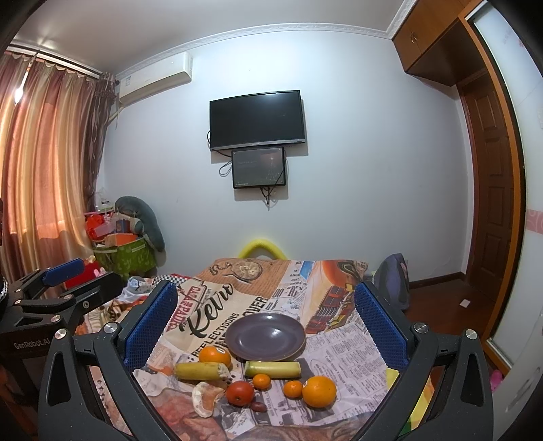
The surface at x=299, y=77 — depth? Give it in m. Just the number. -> 1.40
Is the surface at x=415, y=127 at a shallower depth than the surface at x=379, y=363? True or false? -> False
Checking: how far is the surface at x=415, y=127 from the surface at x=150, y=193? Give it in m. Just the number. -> 2.45
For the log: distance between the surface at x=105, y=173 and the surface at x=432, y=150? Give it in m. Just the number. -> 3.25
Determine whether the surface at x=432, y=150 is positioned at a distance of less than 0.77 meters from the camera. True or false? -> False
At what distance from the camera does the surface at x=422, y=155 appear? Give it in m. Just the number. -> 1.36
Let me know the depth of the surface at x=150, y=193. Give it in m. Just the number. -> 1.70
